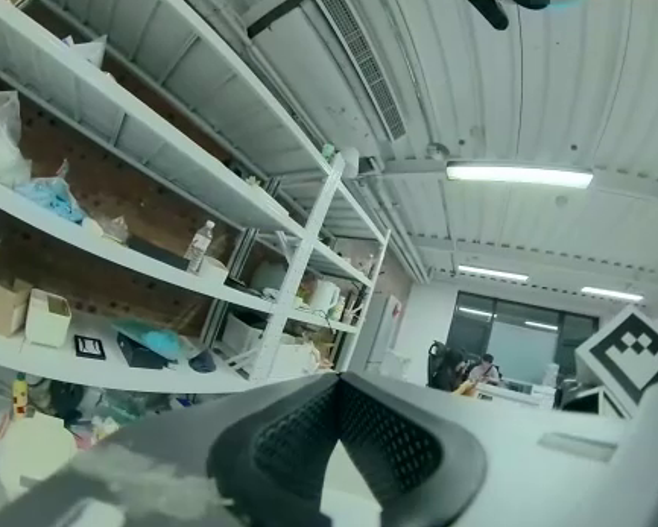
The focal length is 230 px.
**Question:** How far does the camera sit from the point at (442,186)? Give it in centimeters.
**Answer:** Maybe 245.6 cm.

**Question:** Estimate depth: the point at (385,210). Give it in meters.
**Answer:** The camera is 2.789 m from the point at (385,210).

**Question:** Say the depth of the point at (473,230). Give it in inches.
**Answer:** 120.8 in or so.

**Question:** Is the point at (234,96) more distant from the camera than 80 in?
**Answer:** No

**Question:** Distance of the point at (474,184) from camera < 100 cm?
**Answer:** No

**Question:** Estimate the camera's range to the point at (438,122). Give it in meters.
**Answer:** It's 1.647 m away.

